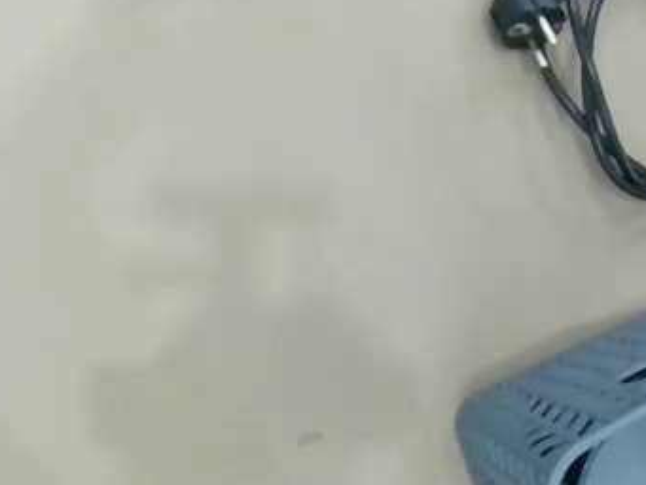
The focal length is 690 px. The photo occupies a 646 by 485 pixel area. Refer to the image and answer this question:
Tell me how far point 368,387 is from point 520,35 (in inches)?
7.87

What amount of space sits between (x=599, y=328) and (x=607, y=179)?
3.40 inches

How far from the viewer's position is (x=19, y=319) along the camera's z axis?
1.054ft

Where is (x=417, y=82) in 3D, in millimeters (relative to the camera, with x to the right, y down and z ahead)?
(48, -85, 356)

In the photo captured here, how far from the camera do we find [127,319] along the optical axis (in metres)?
0.330

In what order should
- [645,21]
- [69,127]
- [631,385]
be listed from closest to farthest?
[631,385] → [69,127] → [645,21]

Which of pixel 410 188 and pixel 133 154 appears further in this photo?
pixel 410 188

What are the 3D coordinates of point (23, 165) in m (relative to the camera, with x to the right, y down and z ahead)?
(-0.149, -0.041, 0.323)

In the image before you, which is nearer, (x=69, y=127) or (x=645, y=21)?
(x=69, y=127)

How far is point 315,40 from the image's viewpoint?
34.7 cm

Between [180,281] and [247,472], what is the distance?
0.337 ft

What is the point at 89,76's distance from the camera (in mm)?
329

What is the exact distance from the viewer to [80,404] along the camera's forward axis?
325mm

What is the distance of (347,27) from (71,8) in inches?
5.62

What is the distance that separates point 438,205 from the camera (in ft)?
1.169

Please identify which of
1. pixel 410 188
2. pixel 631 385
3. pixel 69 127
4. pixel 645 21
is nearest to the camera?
pixel 631 385

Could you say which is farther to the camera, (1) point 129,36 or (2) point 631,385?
(1) point 129,36

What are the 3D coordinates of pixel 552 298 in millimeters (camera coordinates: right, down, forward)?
(126, 29, 366)

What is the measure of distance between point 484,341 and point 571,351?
0.169 ft

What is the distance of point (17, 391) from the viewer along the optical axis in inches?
12.61

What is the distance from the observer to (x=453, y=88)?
14.11 inches

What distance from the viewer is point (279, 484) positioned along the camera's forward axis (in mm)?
340
